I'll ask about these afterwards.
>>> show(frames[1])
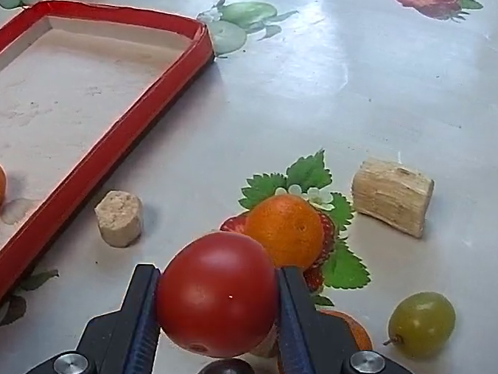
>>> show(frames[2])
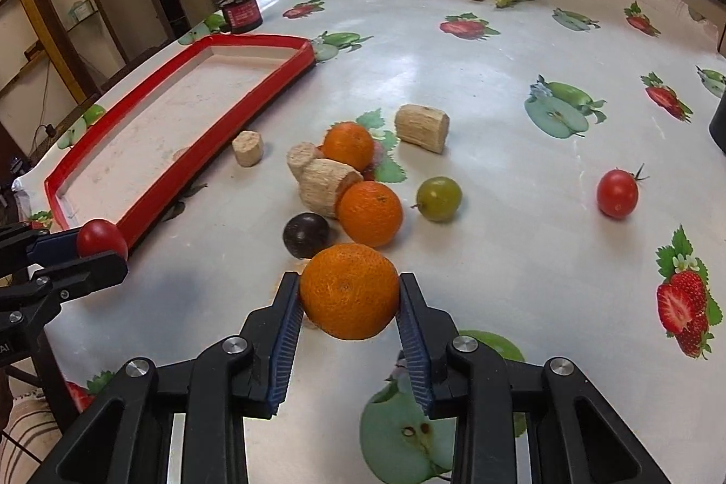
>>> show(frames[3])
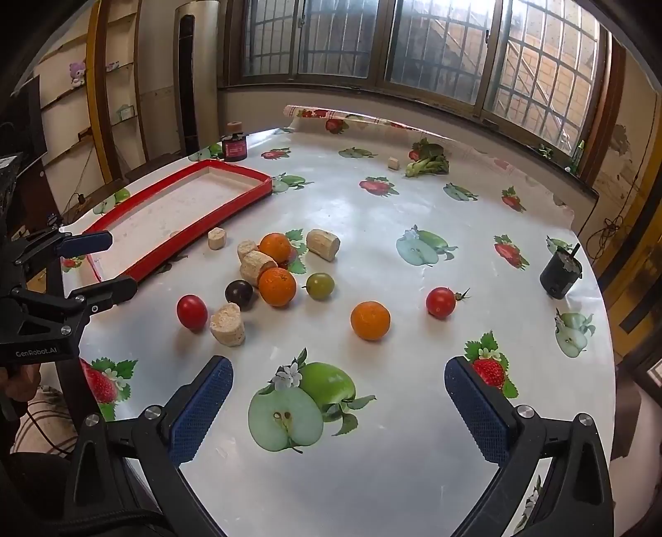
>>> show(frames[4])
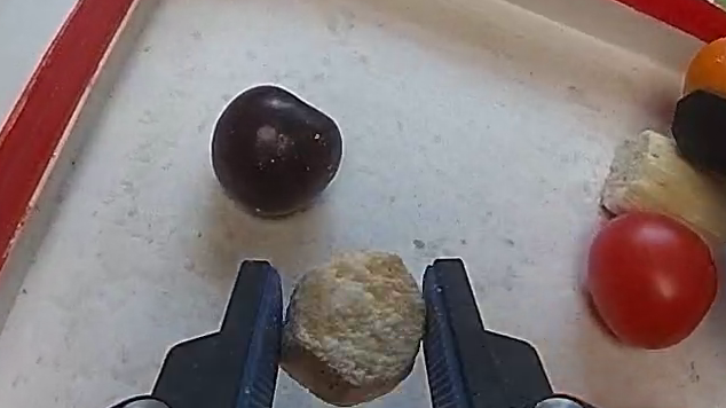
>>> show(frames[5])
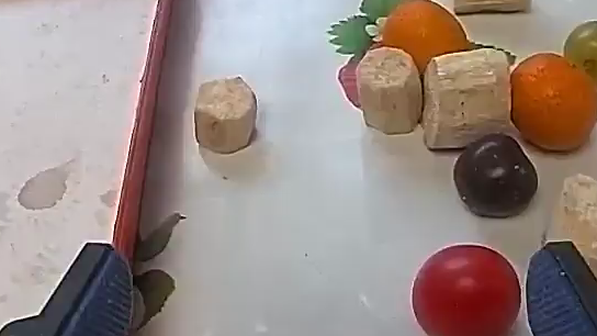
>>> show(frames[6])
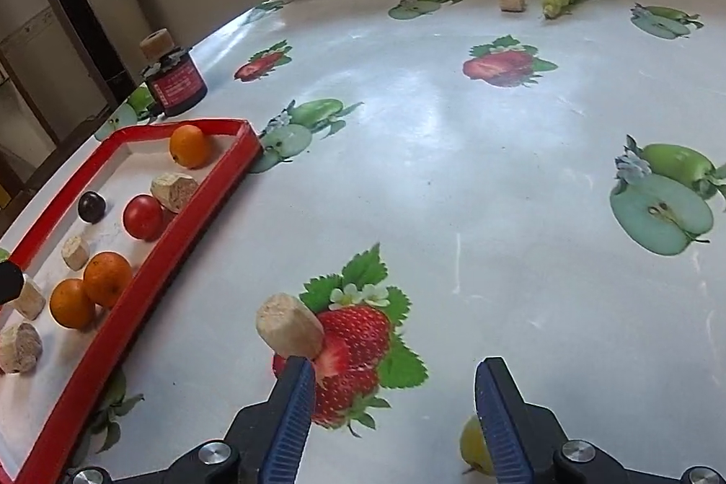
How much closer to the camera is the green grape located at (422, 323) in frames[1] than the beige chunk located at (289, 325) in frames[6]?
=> 1.3 inches
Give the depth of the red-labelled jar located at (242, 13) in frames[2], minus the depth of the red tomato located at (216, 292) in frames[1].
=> 13.1 inches
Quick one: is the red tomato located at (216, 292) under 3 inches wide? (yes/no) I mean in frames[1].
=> Yes
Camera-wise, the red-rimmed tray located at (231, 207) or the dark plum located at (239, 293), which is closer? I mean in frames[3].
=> The dark plum
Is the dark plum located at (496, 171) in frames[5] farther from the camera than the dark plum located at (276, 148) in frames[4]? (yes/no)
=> Yes
